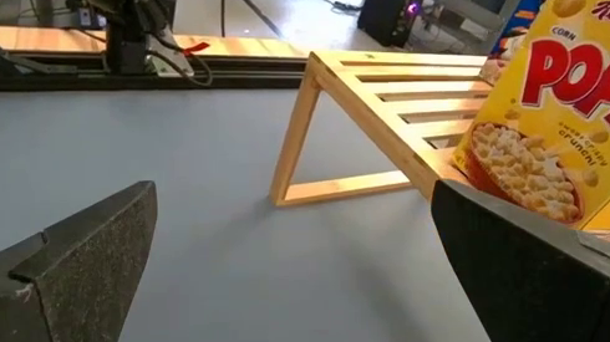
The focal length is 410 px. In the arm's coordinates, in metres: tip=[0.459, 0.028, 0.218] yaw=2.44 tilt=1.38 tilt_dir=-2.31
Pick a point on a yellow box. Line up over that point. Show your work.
Yellow box: pixel (565, 136)
Going straight down, the gripper lands: below the image
Gap right in the image ≈ 0.123 m
Gap up in the image ≈ 0.066 m
Image right, in the arm's axes = (cos(yaw), sin(yaw)) = (cos(2.44), sin(2.44)) = (-0.764, 0.645)
Image up, in the arm's axes = (-sin(yaw), cos(yaw)) = (-0.645, -0.764)
Move = gap right * image right + gap up * image up = 0.123 * (-0.764, 0.645) + 0.066 * (-0.645, -0.764) = (-0.137, 0.029) m
New position = tip + move = (0.459, 0.028) + (-0.137, 0.029) = (0.322, 0.057) m
Length of the move = sqrt((-0.137)^2 + 0.029^2) = 0.140 m
Lined up before the move (within 0.02 m)? 0.140 >= 0.02, so no
